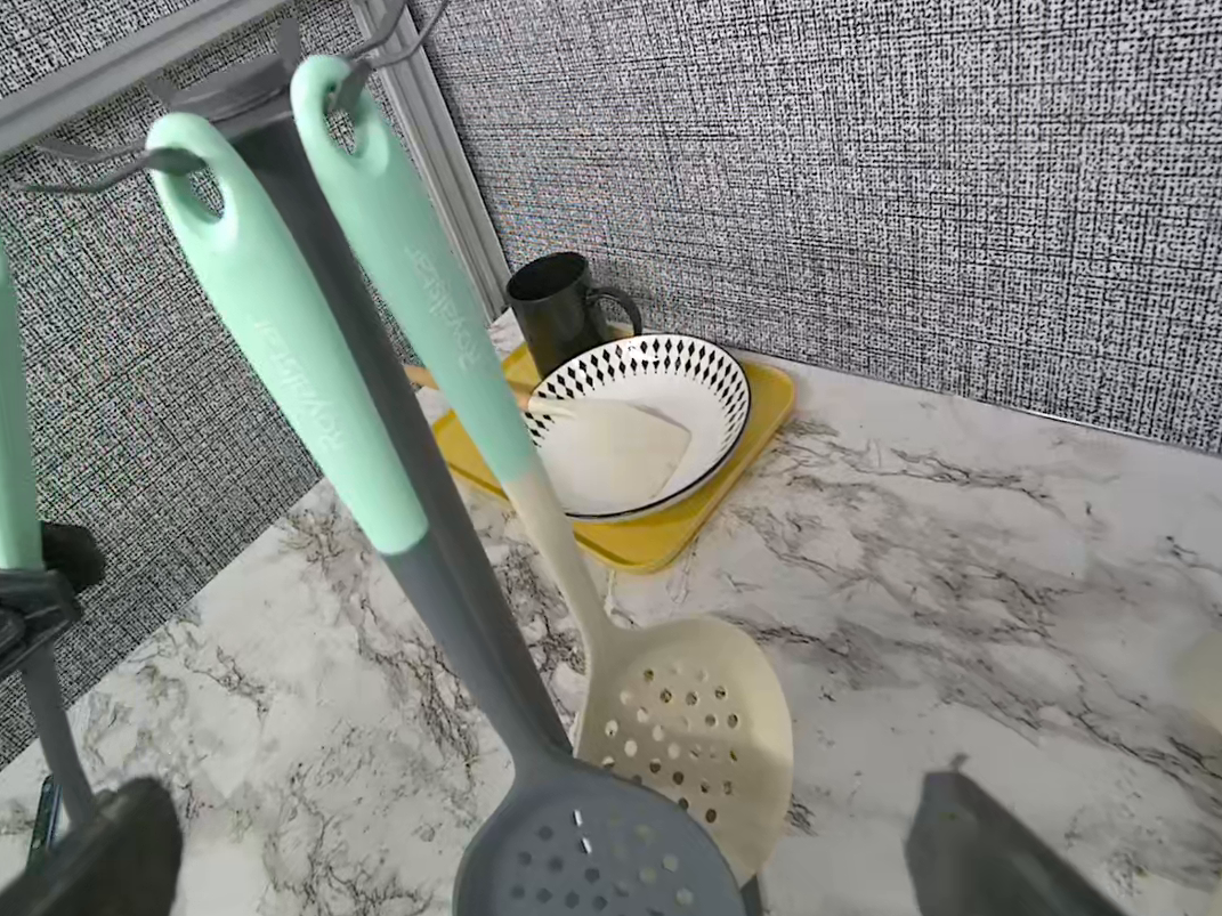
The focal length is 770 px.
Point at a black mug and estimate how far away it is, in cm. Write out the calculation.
Location: (555, 299)
Edge pixels: (547, 255), (589, 348)
Size in the image = √((589 - 547)² + (348 - 255)²) = 102 px
Real size ≈ 10.2 cm
Depth = focal length · real size / size in the image = 770 · 10.2 / 102 = 77.0 cm
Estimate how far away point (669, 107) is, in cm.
65.4
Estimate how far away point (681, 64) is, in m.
0.621
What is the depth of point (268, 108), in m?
0.161
